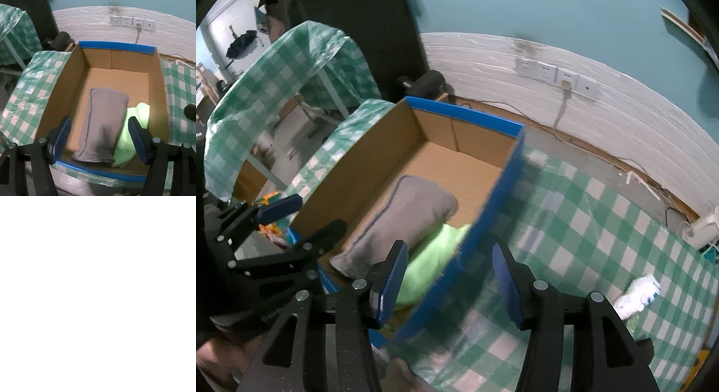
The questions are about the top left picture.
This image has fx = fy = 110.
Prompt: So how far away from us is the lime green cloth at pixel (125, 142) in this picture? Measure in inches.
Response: around 9.0 in

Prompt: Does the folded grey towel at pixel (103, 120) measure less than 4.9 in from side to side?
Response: yep

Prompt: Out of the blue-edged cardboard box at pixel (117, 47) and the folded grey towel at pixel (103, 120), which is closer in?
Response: the folded grey towel

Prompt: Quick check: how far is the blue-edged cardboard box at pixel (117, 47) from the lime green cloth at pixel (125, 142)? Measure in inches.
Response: around 9.7 in

